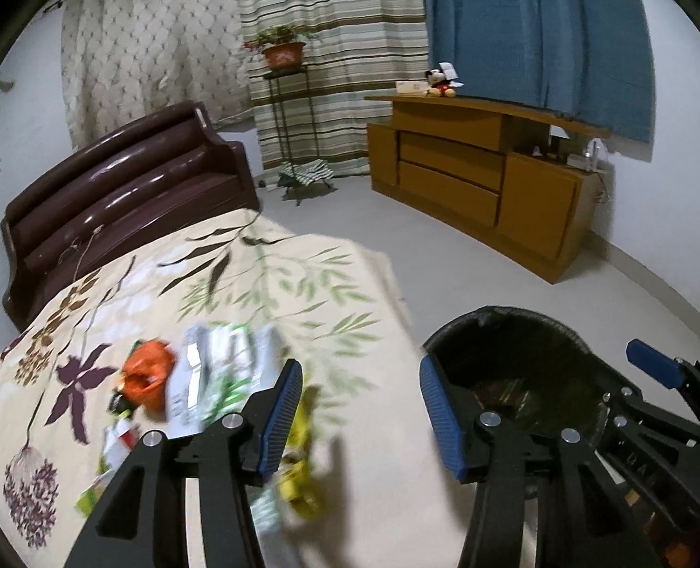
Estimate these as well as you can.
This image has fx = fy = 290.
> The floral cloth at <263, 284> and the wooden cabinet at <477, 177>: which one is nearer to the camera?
The floral cloth.
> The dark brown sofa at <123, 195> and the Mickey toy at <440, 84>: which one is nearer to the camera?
The Mickey toy.
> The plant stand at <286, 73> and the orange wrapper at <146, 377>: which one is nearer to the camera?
The orange wrapper.
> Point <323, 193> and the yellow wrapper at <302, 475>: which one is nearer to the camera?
The yellow wrapper at <302, 475>.
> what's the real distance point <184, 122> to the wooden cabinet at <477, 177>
2075 millimeters.
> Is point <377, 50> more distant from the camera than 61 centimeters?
Yes.
